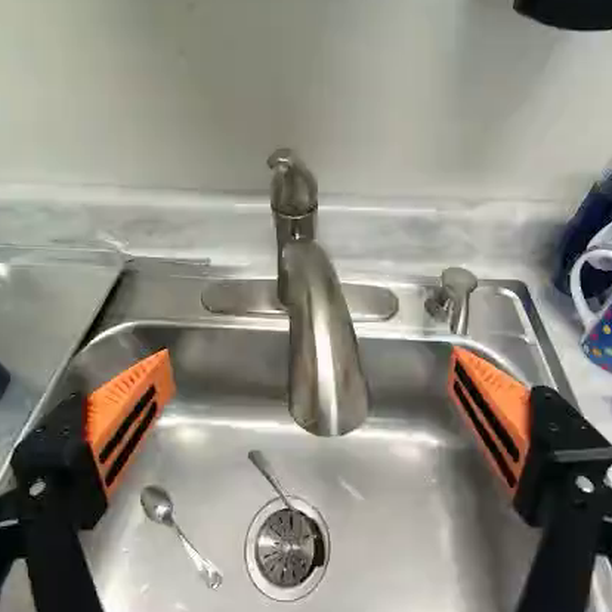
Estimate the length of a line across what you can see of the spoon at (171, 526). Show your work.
True size ≈ 16.1 cm
Edge pixels: (145, 487), (213, 589)
Size in the image = √((213 − 145)² + (589 − 487)²) = 123 px
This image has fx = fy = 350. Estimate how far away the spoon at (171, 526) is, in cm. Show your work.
Depth = focal length × true size / size in the image = 350 × 16.1 / 123 = 45.8 cm
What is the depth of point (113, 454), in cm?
12.9
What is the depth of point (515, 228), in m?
0.465
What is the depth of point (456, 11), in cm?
31.7
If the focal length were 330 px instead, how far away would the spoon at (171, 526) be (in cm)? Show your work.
Depth = focal length × true size / size in the image = 330 × 16.1 / 123 = 43.2 cm
